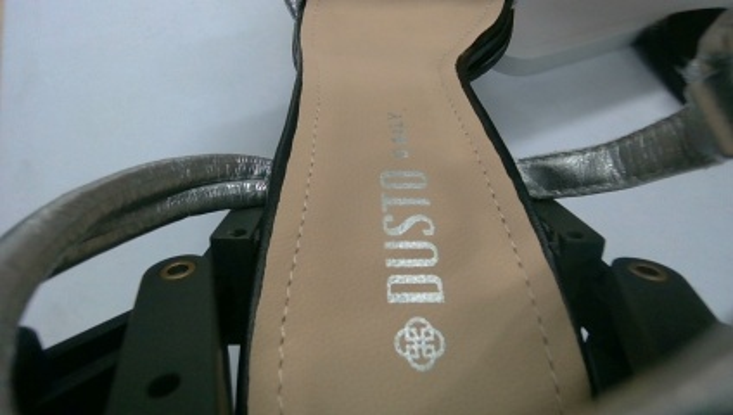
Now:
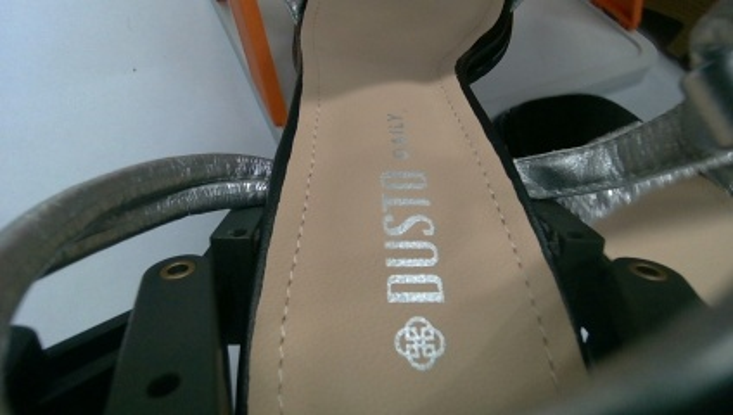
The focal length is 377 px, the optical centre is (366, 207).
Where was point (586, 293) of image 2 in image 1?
on the gripper
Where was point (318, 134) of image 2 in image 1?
moved
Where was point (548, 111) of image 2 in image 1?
[693, 20]
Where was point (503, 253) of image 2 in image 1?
moved
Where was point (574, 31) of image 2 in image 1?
out of view
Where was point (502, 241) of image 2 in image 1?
moved
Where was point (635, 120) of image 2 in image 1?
out of view
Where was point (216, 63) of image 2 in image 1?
out of view
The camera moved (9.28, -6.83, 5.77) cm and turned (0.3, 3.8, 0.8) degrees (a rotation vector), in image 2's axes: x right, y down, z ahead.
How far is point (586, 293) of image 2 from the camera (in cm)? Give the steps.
Match in image 1: it moves with the camera, so can't triangulate
Depth ≈ 7.4 cm
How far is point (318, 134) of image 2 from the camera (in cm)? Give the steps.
Match in image 1: it moved, so can't triangulate
Depth ≈ 9.2 cm
